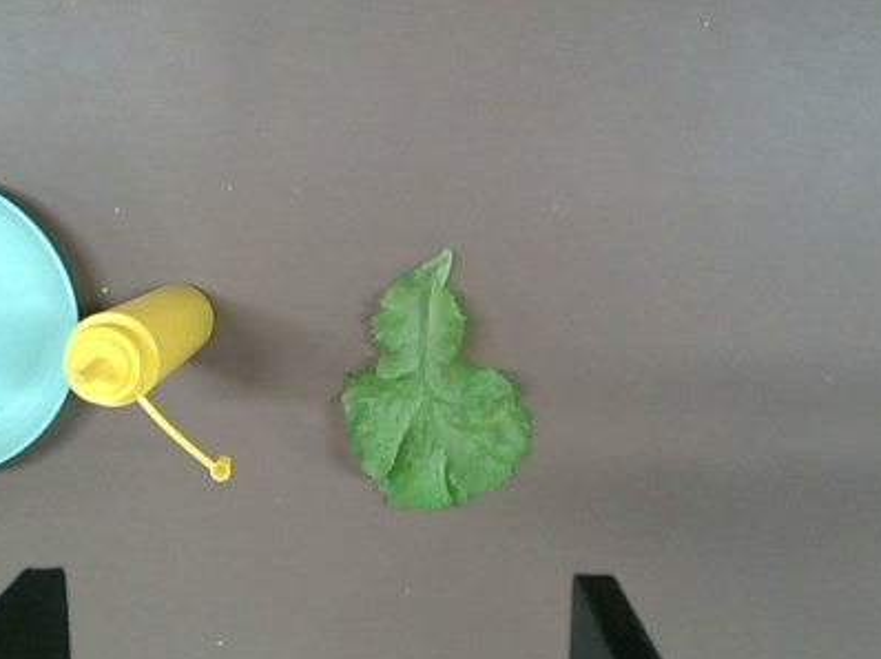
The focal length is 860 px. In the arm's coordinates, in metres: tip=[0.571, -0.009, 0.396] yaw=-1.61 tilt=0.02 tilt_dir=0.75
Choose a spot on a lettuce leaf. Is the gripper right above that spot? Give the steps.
Lettuce leaf: pixel (434, 396)
Where the gripper would land: (371, 312)
Offset right in the picture ≈ 0.040 m
Offset up in the picture ≈ -0.053 m
Picture right, in the arm's axes = (cos(yaw), sin(yaw)) = (cos(-1.61), sin(-1.61)) = (-0.039, -0.999)
Picture up, in the arm's axes = (-sin(yaw), cos(yaw)) = (0.999, -0.039)
Move = offset right × picture right + offset up × picture up = 0.040 × (-0.039, -0.999) + (-0.053) × (0.999, -0.039) = (-0.055, -0.038) m
Target = tip + move = (0.571, -0.009) + (-0.055, -0.038) = (0.516, -0.047) m
Length of the move = √((-0.055)² + (-0.038)²) = 0.067 m
Lined up (within 0.02 m)? 0.067 ≥ 0.02, so no
